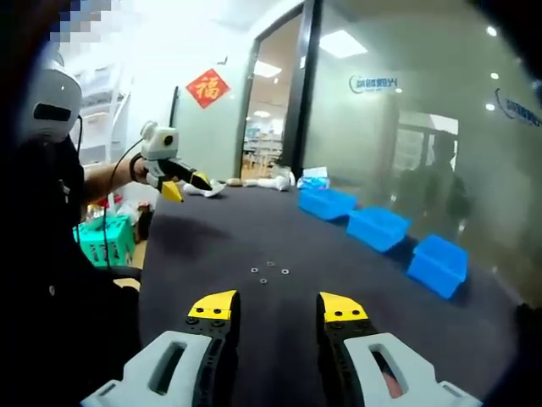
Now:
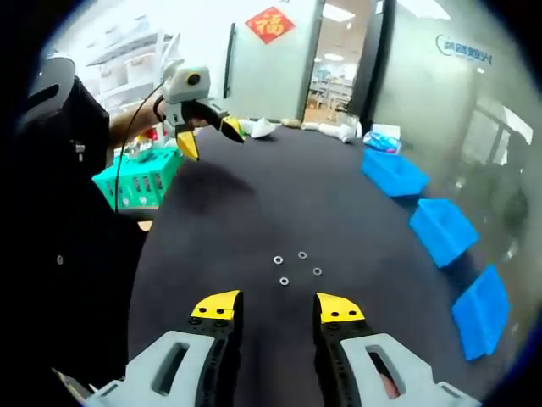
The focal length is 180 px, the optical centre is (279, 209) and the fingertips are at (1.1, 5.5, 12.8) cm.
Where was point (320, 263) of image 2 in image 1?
[286, 266]
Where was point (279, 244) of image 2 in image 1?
[253, 260]
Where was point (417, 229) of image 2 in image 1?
[354, 232]
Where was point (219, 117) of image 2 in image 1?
[190, 172]
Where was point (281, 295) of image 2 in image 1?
[265, 289]
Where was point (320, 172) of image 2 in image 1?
[268, 214]
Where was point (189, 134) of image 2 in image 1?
[172, 183]
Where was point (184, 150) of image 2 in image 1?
[168, 196]
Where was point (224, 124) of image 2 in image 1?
[195, 177]
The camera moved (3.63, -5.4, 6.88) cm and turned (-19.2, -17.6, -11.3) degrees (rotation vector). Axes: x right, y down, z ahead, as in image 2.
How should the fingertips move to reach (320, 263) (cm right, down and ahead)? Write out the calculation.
Match in image 1: (286, 266)
Lens distortion: small
Corrected for the turn = (286, 266) rotated by (19.2, 17.6, 11.3) degrees = (337, 211)
Shift in y = 211 - 263 = -52 px
Pixels from centre = 211 - 209 = 2 px
Depth = (focal length * move down - pixels from centre * move ahead) / shift = (180 * (-5.4) - 2 * 6.88) / (-52) = (-972 - 13.76) / (-52) = -985.76 / (-52) = 19.0 cm
Right of the camera: about 4.5 cm
Down from the camera: about 6.0 cm
Offset = (right, down, depth) - fingertips = (4.5, 6.0, 19.0) - (1.1, 5.5, 12.8) = (3.4, 0.5, 6.2) cm
Between the fingers? no
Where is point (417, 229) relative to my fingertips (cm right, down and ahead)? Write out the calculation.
Match in image 1: (354, 232)
Lens distortion: significant, but it mostly cancels in the depth
Corrected for the turn = (354, 232) rotated by (19.2, 17.6, 11.3) degrees = (430, 193)
Shift in y = 193 - 229 = -36 px
Pixels from centre = 193 - 209 = -16 px
Depth = (focal length * move down - pixels from centre * move ahead) / shift = (180 * (-5.4) - (-16) * 6.88) / (-36) = (-972 - (-110.08)) / (-36) = -861.92 / (-36) = 23.9 cm
Right of the camera: about 23.6 cm
Down from the camera: about 3.4 cm
Offset = (right, down, depth) - fingertips = (23.6, 3.4, 23.9) - (1.1, 5.5, 12.8) = (22.5, -2.1, 11.1) cm
Between the fingers? no
